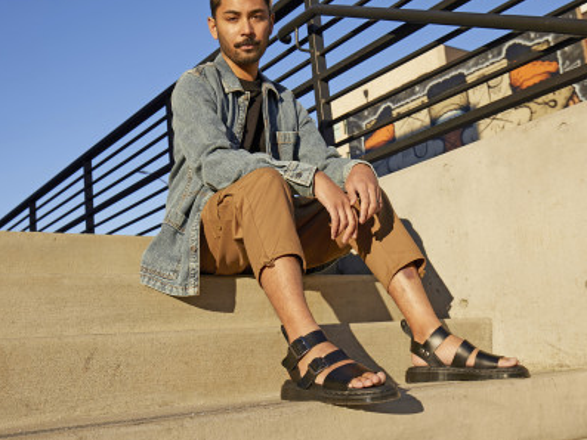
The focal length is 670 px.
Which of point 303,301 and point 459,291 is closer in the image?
point 303,301

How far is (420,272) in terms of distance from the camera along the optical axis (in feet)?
7.19

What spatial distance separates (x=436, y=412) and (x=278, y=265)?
57cm

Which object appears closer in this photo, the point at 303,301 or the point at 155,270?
the point at 303,301

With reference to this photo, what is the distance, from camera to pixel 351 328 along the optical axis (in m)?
2.22

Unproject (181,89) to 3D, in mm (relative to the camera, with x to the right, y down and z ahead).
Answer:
(-420, -489, 2452)

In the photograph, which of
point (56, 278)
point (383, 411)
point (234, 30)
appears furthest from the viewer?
point (234, 30)

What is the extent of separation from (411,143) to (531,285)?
1.01m

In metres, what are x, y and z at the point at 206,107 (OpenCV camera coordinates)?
(-0.31, -0.41, 2.37)

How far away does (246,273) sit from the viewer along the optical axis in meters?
2.64

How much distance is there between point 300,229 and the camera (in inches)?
97.2

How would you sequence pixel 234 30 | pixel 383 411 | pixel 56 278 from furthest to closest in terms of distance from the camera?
pixel 234 30, pixel 56 278, pixel 383 411

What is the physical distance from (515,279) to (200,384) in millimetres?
1309

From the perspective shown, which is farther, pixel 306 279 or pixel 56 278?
pixel 306 279

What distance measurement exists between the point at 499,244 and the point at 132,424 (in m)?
1.69

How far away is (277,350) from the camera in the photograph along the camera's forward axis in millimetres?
2059

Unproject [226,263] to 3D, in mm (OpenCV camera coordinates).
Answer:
(-232, 151, 2315)

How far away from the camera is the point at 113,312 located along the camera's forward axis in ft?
7.17

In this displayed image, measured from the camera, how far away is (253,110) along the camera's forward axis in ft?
8.85

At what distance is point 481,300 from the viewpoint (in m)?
2.70

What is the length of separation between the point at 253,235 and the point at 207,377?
1.40 ft

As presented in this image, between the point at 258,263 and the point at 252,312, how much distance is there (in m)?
0.61

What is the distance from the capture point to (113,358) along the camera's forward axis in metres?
1.77
